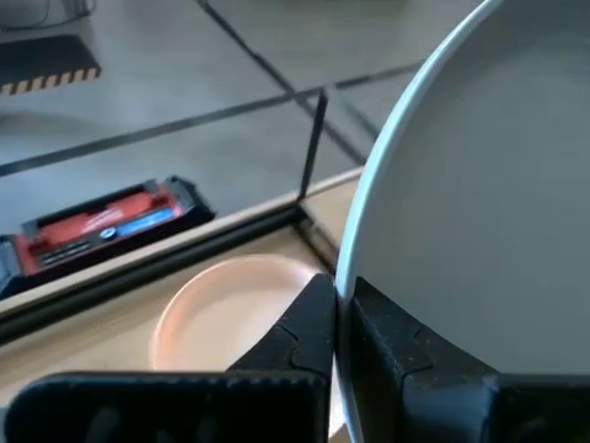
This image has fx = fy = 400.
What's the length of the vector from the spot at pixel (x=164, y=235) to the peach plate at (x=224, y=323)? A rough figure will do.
739 mm

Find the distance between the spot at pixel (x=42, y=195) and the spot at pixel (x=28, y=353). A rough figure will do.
1501 mm

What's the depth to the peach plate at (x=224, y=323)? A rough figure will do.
384 mm

